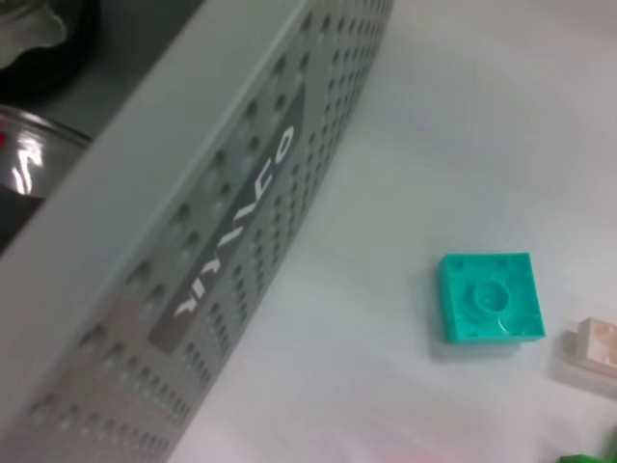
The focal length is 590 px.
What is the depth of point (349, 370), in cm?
20.8
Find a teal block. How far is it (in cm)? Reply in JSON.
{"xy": [489, 296], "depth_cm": 21.4}
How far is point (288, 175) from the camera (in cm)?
14.1
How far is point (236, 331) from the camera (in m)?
0.179
